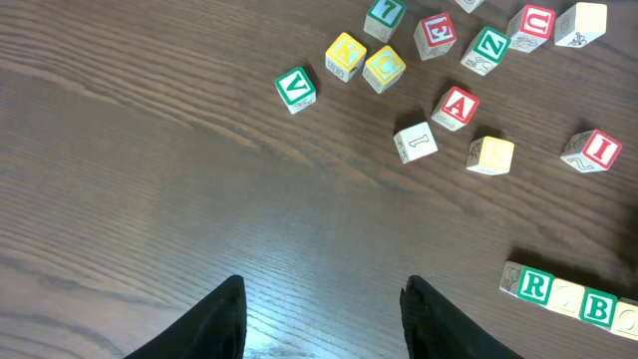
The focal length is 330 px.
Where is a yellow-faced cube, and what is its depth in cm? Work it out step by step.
Pixel: (490, 155)
Edge pixels: (486, 173), (494, 138)
Span in pixels = √((494 − 486)² + (173 − 138)²) = 36 px
Actual span ≈ 3.4 cm
Depth = focal length × actual span / span in pixels = 330 × 3.4 / 36 = 31.2 cm
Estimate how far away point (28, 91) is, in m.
0.347
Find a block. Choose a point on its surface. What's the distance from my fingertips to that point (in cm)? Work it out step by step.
Where the fingertips would meet: pixel (318, 294), depth ≈ 9.5 cm
Block: pixel (592, 149), depth ≈ 30.6 cm
Forward = object depth − fingertip depth = 30.6 − 9.5 = 21.1 cm
Right of the fingertips ≈ 26.0 cm
Down from the fingertips ≈ -6.3 cm
Distance = √(forward² + right² + down²) = √(21.1² + 26.0² + (-6.3)²) = 34.1 cm
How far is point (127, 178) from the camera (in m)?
0.339
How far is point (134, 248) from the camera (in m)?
0.334
